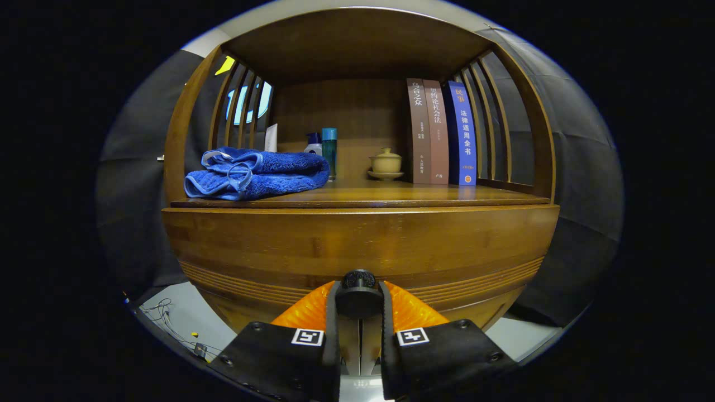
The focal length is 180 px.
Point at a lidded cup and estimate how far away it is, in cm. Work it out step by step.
Position in the image: (385, 162)
Endpoints: (371, 164), (401, 163)
Size in the image = √((401 - 371)² + (164 - 163)²) = 30 px
Real size ≈ 6.8 cm
Distance = focal length · real size / size in the image = 180 · 6.8 / 30 = 40.8 cm
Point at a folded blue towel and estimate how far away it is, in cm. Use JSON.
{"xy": [257, 173], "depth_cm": 17.4}
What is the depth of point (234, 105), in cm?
25.3
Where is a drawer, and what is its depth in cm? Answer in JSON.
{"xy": [357, 252], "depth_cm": 15.3}
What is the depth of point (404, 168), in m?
0.42
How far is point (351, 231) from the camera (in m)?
0.15
